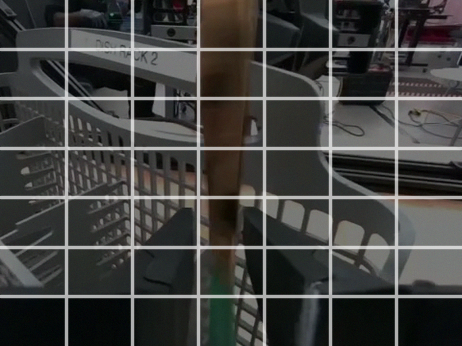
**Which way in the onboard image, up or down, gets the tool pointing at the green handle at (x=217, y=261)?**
down

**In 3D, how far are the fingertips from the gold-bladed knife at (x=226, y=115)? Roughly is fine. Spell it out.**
forty-two millimetres

